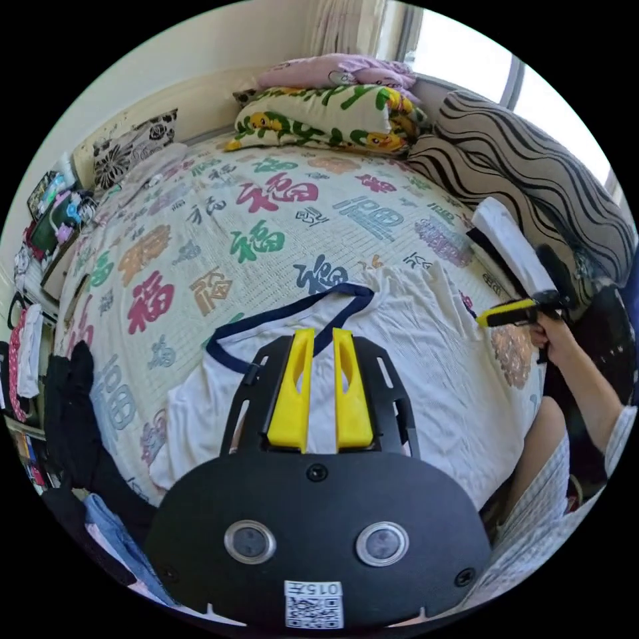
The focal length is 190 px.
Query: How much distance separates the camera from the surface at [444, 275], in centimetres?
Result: around 36.6 centimetres
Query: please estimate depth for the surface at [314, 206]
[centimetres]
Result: around 41.9 centimetres
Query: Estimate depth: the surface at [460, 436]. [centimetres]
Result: around 23.0 centimetres
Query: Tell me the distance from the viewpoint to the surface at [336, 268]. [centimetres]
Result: around 33.9 centimetres
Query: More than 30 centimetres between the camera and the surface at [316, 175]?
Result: yes
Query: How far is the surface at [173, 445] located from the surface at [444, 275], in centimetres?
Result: around 61.9 centimetres
